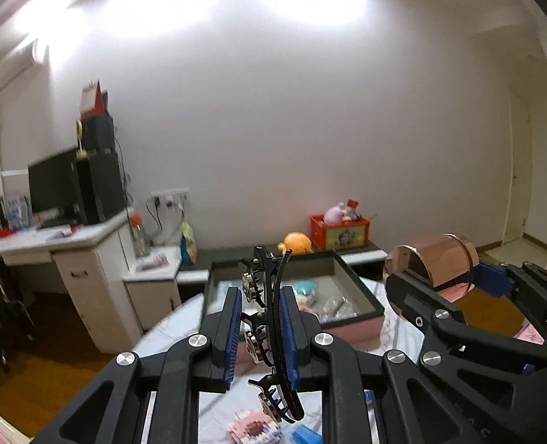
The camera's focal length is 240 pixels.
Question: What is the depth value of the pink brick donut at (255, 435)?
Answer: Approx. 18cm

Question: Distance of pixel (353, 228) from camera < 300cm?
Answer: Yes

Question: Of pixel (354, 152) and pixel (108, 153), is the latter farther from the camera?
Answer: No

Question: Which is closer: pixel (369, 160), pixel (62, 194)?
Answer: Pixel (62, 194)

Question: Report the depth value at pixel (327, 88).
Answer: Approx. 131cm

